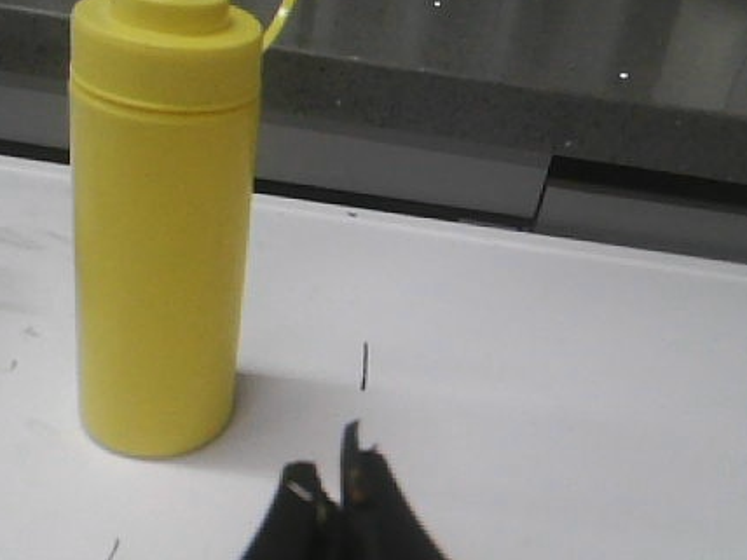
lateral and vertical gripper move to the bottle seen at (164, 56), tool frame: Left by 0.050 metres, up by 0.046 metres
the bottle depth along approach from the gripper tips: 0.164 metres
